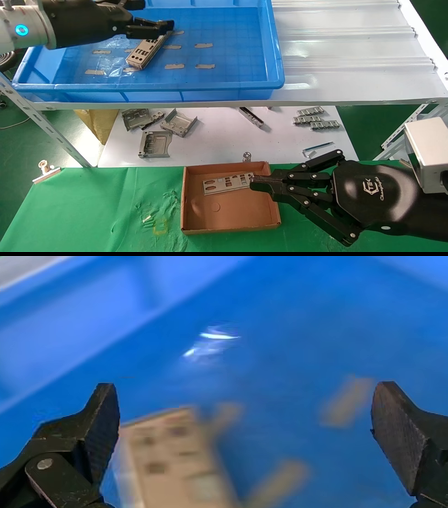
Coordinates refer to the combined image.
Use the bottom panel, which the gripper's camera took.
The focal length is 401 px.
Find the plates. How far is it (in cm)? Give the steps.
Position in the image: (183, 487)
Endpoints: (135, 506), (224, 476)
Size in the image = sqrt((224 - 135)^2 + (506 - 476)^2) = 94 px
True size: about 4.5 cm
Depth = focal length * true size / size in the image = 401 * 4.5 / 94 = 19.2 cm
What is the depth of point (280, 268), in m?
0.343
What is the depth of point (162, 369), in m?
0.279
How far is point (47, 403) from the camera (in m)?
0.264
